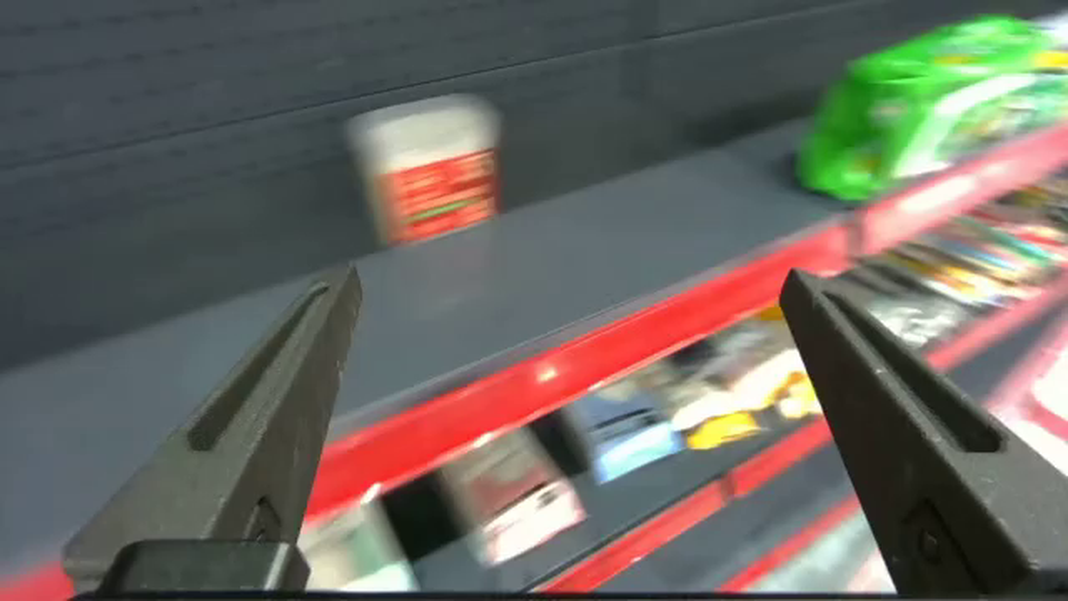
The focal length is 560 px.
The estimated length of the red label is 7.6 cm.
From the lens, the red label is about 37.7 cm away.
